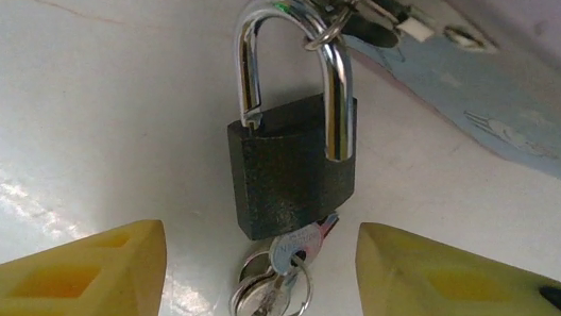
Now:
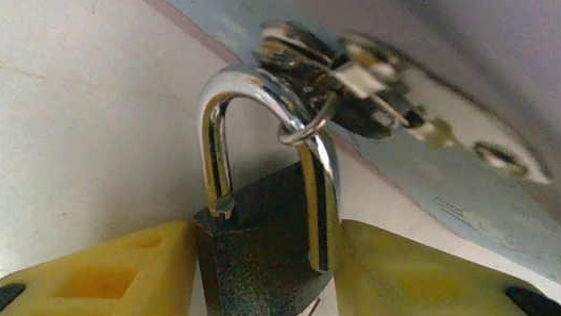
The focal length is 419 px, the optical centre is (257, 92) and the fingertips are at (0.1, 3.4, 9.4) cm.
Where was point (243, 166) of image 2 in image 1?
[284, 93]
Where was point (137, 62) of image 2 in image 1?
[193, 6]
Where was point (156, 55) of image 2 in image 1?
[210, 0]
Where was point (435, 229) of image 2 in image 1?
[477, 151]
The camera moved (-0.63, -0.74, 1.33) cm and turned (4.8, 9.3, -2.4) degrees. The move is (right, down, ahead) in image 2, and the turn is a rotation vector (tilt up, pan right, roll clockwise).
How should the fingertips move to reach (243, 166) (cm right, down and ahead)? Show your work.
In image 1: (284, 93)
Lens distortion: small
With the camera's turn undone = (284, 93) rotated by (-4.8, -9.3, 2.4) degrees = (215, 128)
Disparity in y = 128 - 166 = -38 px
Pixels from centre = 128 - 92 = 36 px
Depth = (focal length * move down - pixels from centre * move ahead) / disparity = (419 * (-0.74) - 36 * 1.33) / (-38) = (-310.06 - 47.88) / (-38) = -357.94 / (-38) = 9.4 cm
Right of the camera = (x - centre x) * depth / focal length = (243 - 257) * 9.4 / 419 = -0.3 cm
Down from the camera = (y - centre y) * depth / focal length = (166 - 92) * 9.4 / 419 = 1.7 cm
Offset = (right, down, depth) - fingertips = (-0.3, 1.7, 9.4) - (0.1, 3.4, 9.4) = (-0.4, -1.7, 0.0) cm
Is that point where the fingertips would close? maybe
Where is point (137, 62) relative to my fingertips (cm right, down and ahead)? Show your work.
In image 1: (193, 6)
Lens distortion: small
With the camera's turn undone = (193, 6) rotated by (-4.8, -9.3, 2.4) degrees = (125, 35)
Disparity in y = 35 - 62 = -27 px
Pixels from centre = 35 - 92 = -57 px
Depth = (focal length * move down - pixels from centre * move ahead) / disparity = (419 * (-0.74) - (-57) * 1.33) / (-27) = (-310.06 - (-75.81)) / (-27) = -234.25 / (-27) = 8.7 cm
Right of the camera = (x - centre x) * depth / focal length = (137 - 257) * 8.7 / 419 = -2.5 cm
Down from the camera = (y - centre y) * depth / focal length = (62 - 92) * 8.7 / 419 = -0.6 cm
Offset = (right, down, depth) - fingertips = (-2.5, -0.6, 8.7) - (0.1, 3.4, 9.4) = (-2.6, -4.0, -0.7) cm
Is that point where the fingertips would close? no
